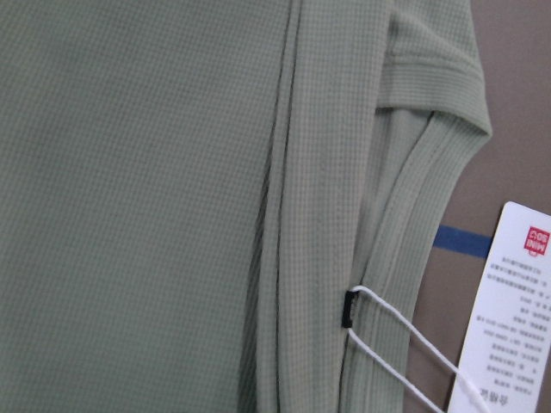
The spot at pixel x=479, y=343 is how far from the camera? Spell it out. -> One hundred sixty-nine millimetres.
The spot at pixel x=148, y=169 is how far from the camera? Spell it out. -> One hundred fifty-two millimetres.
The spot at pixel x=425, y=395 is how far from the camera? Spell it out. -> One hundred sixty-five millimetres.
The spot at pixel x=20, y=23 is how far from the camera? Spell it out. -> One hundred forty-six millimetres.
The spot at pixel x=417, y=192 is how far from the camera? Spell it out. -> One hundred seventy-one millimetres.
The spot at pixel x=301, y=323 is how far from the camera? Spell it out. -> One hundred fifty-one millimetres.
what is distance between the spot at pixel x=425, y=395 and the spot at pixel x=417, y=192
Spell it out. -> Eighty-five millimetres.
